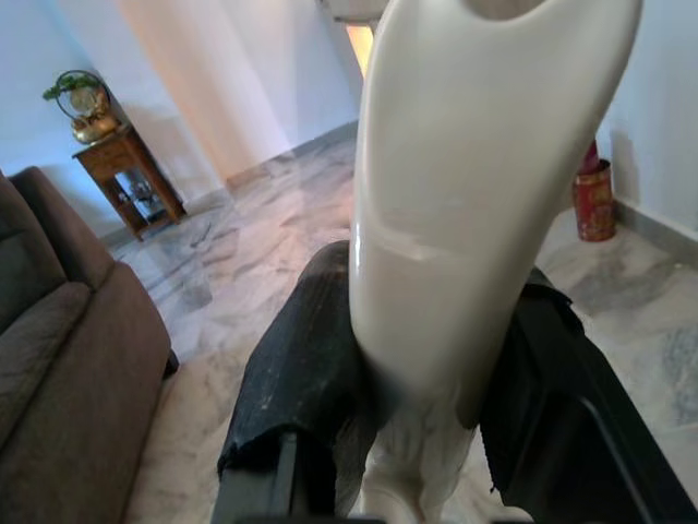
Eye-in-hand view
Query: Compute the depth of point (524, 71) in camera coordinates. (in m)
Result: About 0.081 m.
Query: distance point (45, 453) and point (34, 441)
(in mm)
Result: Somewhere around 35 mm.
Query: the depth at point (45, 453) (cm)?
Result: Roughly 90.4 cm.
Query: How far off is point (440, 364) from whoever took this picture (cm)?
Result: Estimated at 6.2 cm.
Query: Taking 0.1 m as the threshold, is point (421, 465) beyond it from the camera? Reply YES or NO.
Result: NO
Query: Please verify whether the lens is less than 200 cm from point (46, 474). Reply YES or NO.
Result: YES
